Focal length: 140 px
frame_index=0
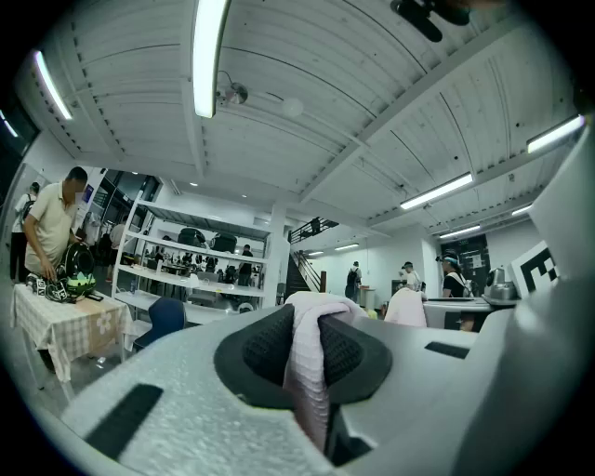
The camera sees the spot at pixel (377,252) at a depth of 14 ft.
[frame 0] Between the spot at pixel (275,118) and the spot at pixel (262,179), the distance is 4 ft.
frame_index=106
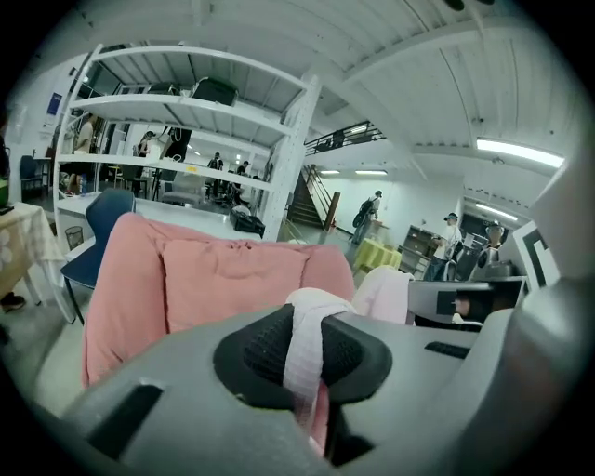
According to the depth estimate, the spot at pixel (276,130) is 3 ft from the camera.
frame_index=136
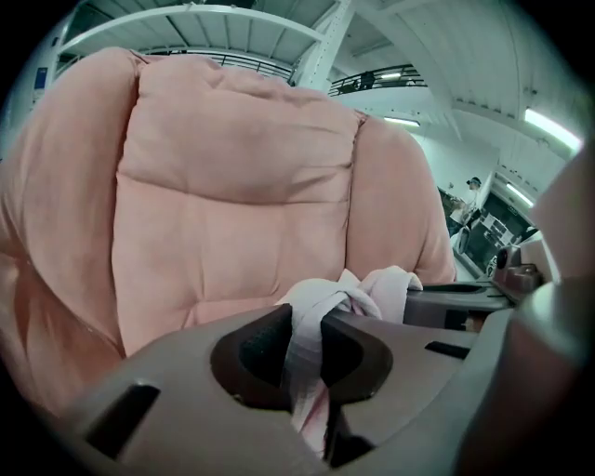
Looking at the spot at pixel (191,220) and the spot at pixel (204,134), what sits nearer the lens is the spot at pixel (204,134).
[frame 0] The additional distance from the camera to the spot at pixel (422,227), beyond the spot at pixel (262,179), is 3 ft.
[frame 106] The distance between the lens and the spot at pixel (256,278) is 1 ft.
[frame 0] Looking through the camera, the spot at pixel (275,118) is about 4 ft away.
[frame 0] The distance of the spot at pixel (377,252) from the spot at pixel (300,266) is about 11 ft.
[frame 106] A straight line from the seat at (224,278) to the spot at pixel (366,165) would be 17 ft long.
